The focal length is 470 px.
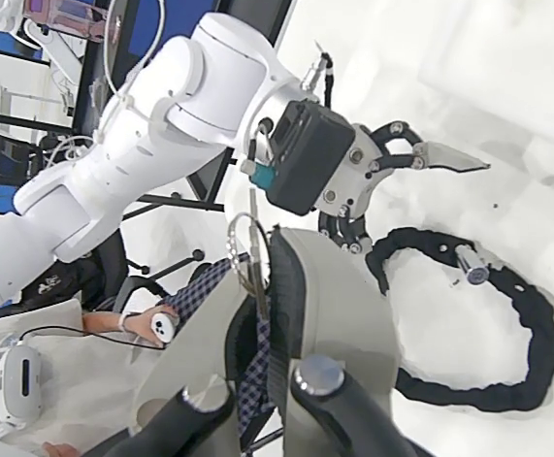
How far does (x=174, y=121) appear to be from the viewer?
0.420 m

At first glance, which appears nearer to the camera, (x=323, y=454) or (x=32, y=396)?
(x=323, y=454)

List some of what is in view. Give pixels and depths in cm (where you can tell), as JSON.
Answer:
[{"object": "lock", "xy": [537, 335], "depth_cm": 36.6}, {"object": "key", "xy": [247, 240]}]

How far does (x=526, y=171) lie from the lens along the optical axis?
0.411 meters

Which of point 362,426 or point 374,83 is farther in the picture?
point 374,83

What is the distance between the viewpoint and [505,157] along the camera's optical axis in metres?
0.429

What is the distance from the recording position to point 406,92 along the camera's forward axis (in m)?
0.539

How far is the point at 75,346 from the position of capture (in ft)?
3.180

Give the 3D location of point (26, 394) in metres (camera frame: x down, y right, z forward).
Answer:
(0.299, -0.455, 0.804)

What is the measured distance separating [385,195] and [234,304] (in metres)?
0.466

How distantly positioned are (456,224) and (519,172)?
0.078 meters

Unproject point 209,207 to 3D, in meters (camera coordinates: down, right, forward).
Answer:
(-0.057, -0.206, 1.347)

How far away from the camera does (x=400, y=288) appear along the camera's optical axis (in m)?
0.517

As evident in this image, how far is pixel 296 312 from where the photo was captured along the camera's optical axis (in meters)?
0.099

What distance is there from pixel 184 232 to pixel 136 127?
7.009 ft

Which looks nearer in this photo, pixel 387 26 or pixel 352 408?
pixel 352 408

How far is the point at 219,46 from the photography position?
405 mm

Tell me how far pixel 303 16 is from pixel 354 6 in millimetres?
119
